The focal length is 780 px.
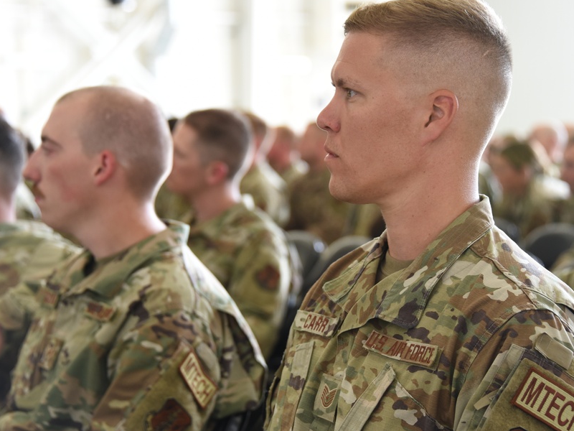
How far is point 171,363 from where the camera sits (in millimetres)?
1599

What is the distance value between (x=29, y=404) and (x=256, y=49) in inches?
347

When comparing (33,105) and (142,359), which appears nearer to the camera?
(142,359)

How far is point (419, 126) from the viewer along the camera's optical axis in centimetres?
119

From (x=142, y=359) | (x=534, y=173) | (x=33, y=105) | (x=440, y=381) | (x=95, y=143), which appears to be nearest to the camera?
(x=440, y=381)

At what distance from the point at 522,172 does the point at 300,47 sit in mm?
5904

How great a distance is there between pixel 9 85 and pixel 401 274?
28.8 ft

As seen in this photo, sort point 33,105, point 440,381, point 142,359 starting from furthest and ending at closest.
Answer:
point 33,105 > point 142,359 > point 440,381

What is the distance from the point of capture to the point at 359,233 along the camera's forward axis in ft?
15.1

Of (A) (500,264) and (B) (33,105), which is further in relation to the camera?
(B) (33,105)

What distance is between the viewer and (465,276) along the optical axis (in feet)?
3.73

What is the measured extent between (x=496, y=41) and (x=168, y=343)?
888 millimetres

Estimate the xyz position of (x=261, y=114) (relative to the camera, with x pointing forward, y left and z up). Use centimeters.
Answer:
(1045, 34, 136)

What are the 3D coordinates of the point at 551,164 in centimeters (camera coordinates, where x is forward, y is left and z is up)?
(718, -244, 47)

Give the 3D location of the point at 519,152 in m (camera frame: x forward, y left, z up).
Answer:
(5.52, -1.65, 0.45)

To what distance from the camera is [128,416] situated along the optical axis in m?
1.57

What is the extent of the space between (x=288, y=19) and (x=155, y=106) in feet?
29.9

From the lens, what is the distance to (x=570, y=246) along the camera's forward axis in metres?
3.55

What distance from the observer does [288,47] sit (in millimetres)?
10749

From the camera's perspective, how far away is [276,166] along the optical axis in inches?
284

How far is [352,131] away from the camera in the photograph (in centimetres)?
122

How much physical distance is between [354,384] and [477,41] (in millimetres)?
554

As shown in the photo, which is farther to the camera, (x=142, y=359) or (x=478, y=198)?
(x=142, y=359)
